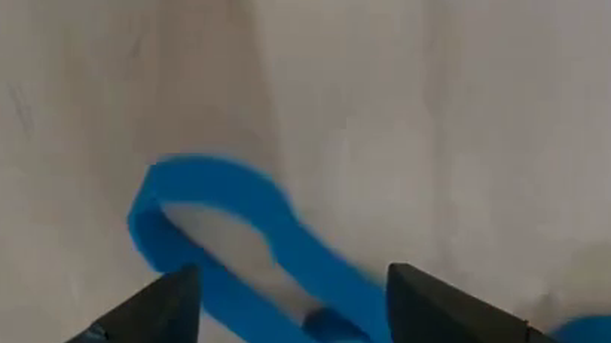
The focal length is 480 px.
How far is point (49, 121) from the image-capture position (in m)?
0.131

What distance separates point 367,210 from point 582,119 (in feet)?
0.216

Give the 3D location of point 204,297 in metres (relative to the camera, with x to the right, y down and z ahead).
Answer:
(-0.034, 0.042, 0.156)

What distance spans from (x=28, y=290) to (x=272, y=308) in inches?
3.26

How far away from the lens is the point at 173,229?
0.148 meters

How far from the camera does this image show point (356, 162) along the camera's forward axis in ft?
0.482

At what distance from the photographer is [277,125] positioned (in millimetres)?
140

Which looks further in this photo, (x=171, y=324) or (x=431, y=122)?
(x=431, y=122)

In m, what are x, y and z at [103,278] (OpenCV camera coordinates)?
(-0.067, 0.035, 0.152)

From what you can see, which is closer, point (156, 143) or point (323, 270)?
point (156, 143)

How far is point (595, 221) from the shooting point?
0.539 ft

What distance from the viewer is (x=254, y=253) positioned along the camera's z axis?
0.155 m

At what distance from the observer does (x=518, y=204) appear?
0.520 ft

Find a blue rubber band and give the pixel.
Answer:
(237, 273)

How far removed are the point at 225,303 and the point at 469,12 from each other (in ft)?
0.369

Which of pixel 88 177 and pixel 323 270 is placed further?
pixel 323 270

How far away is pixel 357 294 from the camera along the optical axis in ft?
0.535
